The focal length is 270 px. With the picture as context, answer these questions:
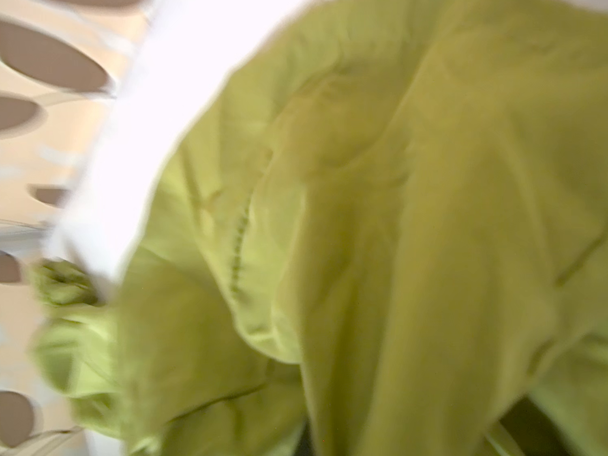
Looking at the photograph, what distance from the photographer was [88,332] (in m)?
0.329

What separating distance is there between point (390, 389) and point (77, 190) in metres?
0.544

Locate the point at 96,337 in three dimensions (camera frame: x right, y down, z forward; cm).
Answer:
(-20.9, 10.5, 32.2)

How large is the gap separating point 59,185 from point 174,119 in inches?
16.94

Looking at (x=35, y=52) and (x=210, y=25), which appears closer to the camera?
(x=210, y=25)

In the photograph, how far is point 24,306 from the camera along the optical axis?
0.691 meters

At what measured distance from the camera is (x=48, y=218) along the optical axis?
66.6 centimetres

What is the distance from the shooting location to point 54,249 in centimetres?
62.3

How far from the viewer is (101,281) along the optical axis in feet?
1.448

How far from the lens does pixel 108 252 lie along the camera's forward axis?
407 millimetres

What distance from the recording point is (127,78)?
310 millimetres

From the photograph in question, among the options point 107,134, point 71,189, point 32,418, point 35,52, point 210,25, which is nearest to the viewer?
point 210,25

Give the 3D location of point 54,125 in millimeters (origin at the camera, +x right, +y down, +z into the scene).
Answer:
(-312, -122, 406)

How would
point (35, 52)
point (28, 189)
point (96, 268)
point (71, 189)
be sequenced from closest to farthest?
point (35, 52) → point (96, 268) → point (71, 189) → point (28, 189)

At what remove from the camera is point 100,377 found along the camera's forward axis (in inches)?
13.69

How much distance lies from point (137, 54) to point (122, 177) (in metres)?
0.124

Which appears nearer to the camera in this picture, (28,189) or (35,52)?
(35,52)

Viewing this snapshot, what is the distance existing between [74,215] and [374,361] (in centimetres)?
56.3

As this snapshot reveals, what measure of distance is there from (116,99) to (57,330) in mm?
266

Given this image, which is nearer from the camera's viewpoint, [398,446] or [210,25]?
[398,446]

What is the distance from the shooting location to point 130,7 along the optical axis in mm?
279

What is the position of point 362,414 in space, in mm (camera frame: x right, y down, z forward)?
(16, 47, 72)

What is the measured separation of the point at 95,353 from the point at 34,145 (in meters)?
0.288
